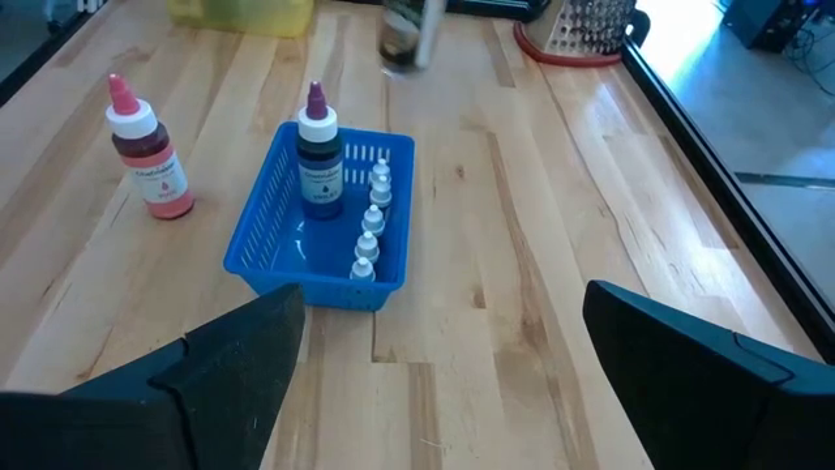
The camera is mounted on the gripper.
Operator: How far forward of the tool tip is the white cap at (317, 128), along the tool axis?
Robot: about 21 centimeters
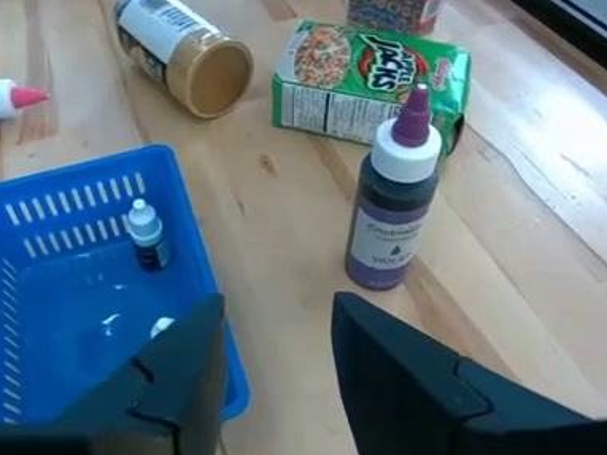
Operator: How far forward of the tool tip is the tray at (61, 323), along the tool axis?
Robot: about 15 centimeters
